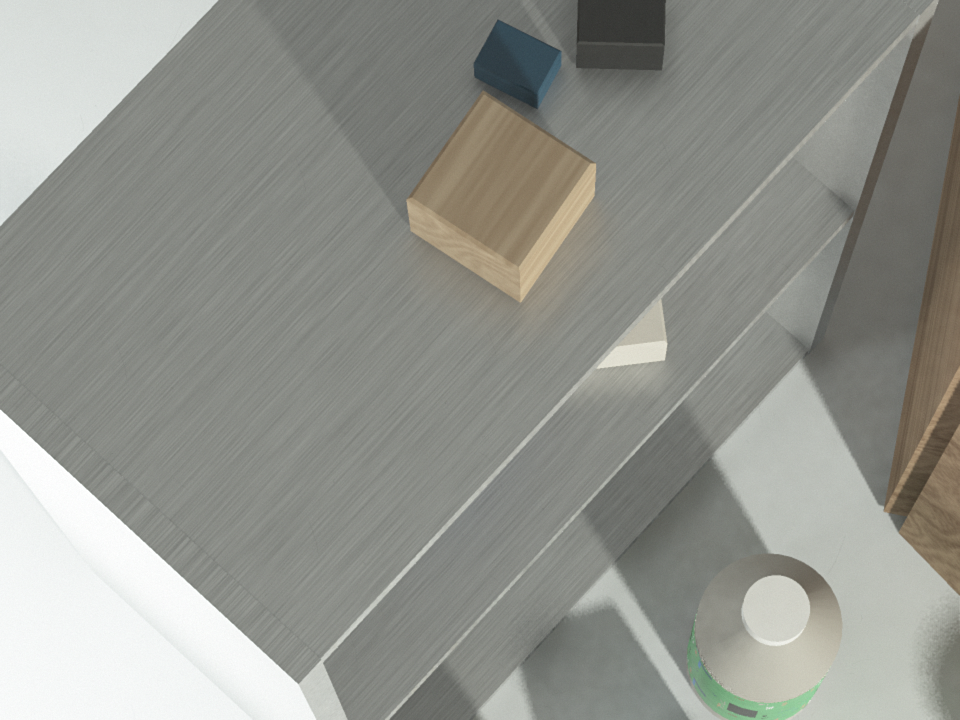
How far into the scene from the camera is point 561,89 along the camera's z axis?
4.353 ft

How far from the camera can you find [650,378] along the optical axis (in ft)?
5.214

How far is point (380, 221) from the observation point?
1318mm

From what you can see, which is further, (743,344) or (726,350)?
(743,344)

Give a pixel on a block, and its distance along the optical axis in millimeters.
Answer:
(517, 64), 1310 millimeters

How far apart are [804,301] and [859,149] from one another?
0.285 metres

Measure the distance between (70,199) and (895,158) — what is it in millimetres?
687

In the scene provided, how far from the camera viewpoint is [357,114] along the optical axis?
132.6cm

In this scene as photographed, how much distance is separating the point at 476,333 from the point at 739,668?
451 millimetres

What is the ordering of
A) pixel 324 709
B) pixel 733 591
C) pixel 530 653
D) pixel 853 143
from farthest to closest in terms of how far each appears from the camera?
pixel 530 653, pixel 733 591, pixel 853 143, pixel 324 709

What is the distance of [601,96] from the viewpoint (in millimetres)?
1326

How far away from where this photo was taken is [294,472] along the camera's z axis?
130.0 cm

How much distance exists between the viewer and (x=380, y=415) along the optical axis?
1.303m

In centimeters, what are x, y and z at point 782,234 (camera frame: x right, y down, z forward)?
(12.9, -5.3, 160.1)

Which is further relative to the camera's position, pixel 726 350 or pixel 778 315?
pixel 778 315

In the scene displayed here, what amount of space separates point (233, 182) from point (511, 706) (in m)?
0.589

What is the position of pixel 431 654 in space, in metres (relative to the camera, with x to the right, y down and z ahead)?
(-0.020, 0.123, 1.566)

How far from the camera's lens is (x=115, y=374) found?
4.291ft
